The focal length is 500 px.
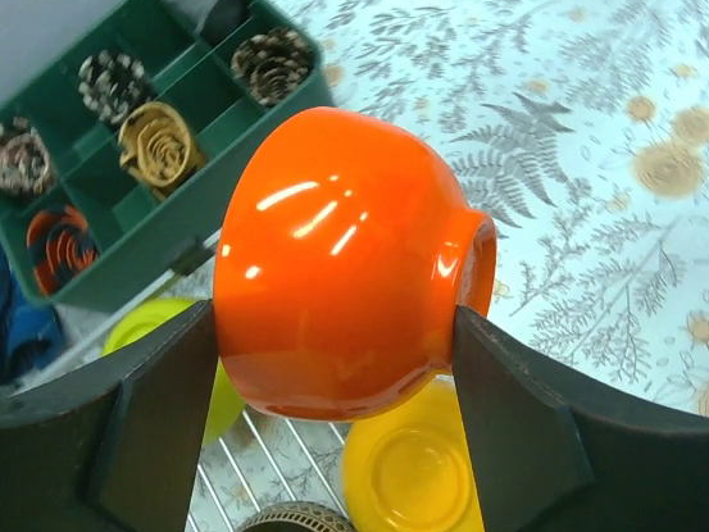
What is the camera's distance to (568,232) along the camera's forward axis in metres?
0.38

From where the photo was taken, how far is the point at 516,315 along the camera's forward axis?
1.204 ft

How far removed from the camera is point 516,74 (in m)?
0.43

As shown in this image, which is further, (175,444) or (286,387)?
(286,387)

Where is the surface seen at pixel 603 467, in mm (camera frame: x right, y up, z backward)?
(31, -25, -63)

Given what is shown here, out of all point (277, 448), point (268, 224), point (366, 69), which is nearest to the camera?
point (268, 224)

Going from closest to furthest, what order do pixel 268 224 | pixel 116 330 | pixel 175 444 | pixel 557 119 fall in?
pixel 175 444
pixel 268 224
pixel 116 330
pixel 557 119

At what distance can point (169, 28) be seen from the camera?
50.4 cm

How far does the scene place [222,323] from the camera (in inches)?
5.33

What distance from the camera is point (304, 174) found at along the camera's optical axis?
132 millimetres

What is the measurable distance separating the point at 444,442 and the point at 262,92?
314 millimetres

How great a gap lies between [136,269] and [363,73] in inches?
10.69

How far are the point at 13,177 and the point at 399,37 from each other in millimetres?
381

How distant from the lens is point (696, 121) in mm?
378

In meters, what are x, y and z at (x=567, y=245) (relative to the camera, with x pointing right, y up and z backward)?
(0.156, 0.015, -0.374)

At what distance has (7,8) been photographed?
0.44m

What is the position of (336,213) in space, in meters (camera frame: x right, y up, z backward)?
(-0.005, 0.014, -0.129)

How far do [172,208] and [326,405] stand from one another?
11.29 inches

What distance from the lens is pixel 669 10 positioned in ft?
1.35

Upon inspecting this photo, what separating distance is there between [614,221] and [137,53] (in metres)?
0.47

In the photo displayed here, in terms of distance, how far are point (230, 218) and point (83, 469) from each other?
0.08 metres

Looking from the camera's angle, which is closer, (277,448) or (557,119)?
(277,448)

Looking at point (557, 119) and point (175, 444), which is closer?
point (175, 444)
